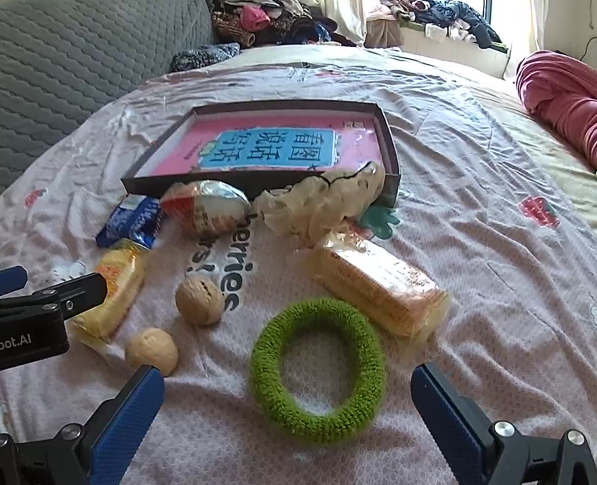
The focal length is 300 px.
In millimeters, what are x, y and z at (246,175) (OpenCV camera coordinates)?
(-47, -62, 268)

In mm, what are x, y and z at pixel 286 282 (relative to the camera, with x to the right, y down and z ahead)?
(-9, 28, 207)

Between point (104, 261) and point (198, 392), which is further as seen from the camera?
point (104, 261)

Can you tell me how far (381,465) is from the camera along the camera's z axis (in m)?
0.111

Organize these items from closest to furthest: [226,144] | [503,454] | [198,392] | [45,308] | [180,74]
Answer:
1. [503,454]
2. [45,308]
3. [198,392]
4. [226,144]
5. [180,74]

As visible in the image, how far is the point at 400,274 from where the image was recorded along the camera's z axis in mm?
171

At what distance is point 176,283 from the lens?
21.4cm

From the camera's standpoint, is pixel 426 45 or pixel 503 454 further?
pixel 426 45

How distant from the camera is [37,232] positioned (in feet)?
0.888

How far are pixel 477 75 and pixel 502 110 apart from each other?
24.51 inches

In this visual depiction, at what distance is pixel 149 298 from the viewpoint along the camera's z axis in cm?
20.5

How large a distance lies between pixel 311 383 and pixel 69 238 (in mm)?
300

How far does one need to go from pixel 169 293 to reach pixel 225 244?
62 millimetres

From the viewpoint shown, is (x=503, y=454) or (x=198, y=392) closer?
(x=503, y=454)

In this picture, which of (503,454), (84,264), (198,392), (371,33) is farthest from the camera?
(371,33)

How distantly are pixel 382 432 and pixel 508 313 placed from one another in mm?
129

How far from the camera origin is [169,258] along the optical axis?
0.237 metres

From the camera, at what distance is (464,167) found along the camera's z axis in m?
0.337

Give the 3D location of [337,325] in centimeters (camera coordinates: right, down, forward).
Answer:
(2.2, 4.6, 16.0)

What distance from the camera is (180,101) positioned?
559 millimetres

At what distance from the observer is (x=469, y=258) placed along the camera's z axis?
0.717ft

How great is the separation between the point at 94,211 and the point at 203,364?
0.260 meters

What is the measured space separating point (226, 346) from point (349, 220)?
133 millimetres
